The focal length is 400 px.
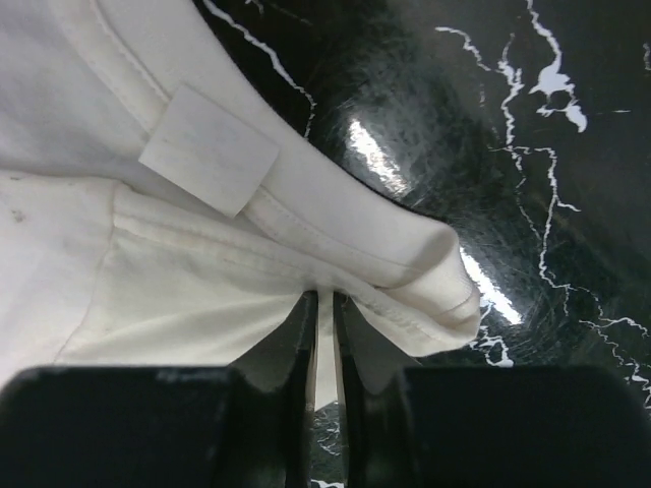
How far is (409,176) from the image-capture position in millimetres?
126

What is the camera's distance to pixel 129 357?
149mm

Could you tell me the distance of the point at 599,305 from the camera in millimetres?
176

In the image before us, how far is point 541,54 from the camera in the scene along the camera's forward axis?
0.109m

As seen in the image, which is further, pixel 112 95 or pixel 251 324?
pixel 251 324

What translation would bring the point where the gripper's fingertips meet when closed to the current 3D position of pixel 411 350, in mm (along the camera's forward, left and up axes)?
(12, -35, -22)

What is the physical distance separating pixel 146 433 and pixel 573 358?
0.719 feet

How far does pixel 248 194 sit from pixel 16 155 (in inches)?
2.47

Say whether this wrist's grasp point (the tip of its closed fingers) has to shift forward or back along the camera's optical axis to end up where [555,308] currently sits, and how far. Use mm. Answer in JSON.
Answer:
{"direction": "forward", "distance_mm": 24}

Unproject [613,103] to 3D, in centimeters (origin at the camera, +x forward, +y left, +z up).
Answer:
(12.0, -8.6, 4.4)

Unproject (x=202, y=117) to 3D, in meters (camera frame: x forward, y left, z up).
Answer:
(0.107, 0.034, 0.035)

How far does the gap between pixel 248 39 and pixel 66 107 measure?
0.051 meters

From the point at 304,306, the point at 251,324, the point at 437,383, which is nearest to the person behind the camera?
the point at 437,383

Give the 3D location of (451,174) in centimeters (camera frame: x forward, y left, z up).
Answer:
(12.8, -3.9, 2.4)

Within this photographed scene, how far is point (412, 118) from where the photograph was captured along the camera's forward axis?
4.54 inches

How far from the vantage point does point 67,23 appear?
93 millimetres

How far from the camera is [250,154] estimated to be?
0.113 meters

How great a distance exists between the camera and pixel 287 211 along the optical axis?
0.413 ft

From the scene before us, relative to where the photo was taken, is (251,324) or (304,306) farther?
(251,324)

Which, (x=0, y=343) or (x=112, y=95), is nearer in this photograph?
(x=112, y=95)

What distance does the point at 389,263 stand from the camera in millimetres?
141

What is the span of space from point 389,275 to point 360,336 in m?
0.047

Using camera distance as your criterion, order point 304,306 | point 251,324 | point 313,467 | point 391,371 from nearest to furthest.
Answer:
point 391,371
point 304,306
point 251,324
point 313,467

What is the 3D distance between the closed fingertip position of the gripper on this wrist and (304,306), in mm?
23

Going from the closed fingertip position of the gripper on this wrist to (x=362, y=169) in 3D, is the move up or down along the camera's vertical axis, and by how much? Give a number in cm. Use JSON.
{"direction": "up", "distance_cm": 4.4}

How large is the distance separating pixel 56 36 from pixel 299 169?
0.067 m

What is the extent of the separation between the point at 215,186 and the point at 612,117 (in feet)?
0.406
